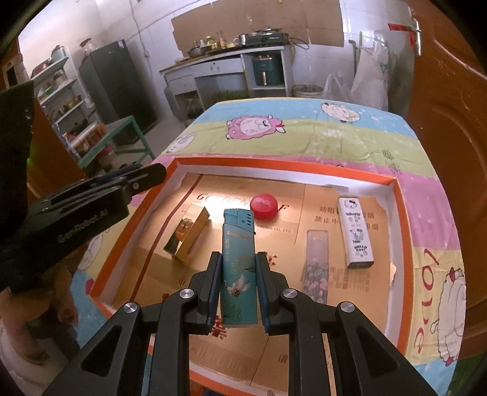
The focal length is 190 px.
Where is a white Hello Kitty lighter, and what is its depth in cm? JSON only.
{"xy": [355, 231], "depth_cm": 15.3}
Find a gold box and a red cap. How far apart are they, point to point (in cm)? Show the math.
Gold box: at (187, 239), depth ~ 18.3 cm
Red cap: at (264, 206), depth ~ 19.4 cm
Offset in the image plane ~ 8.5 cm
Depth offset = 19.4 - 18.3 = 1.1 cm
Distance = sqrt(offset in the image plane**2 + depth offset**2) = sqrt(8.5**2 + 1.1**2) = 8.6 cm
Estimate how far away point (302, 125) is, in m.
0.314
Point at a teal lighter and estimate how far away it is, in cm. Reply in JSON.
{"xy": [239, 264], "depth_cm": 11.7}
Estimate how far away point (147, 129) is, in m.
2.338
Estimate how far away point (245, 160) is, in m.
0.227
